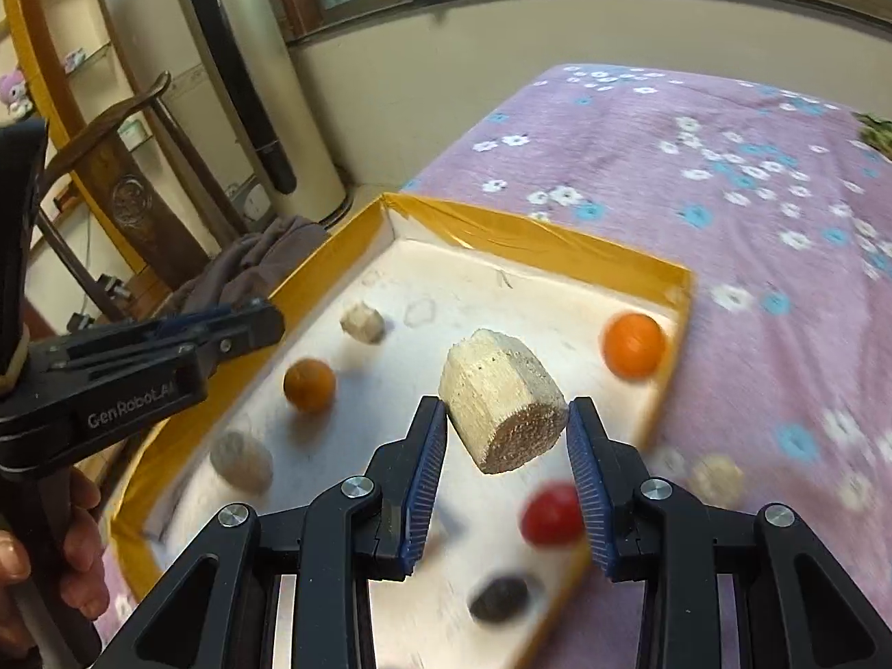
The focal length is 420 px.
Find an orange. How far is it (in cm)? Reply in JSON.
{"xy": [632, 346], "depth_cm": 19.8}
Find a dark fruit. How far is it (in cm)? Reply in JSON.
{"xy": [499, 600], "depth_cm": 13.5}
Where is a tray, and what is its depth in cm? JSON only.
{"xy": [526, 236], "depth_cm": 26.1}
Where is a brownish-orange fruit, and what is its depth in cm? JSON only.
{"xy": [309, 385], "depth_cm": 21.4}
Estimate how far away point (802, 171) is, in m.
0.315
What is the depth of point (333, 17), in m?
1.444
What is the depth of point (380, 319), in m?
0.255
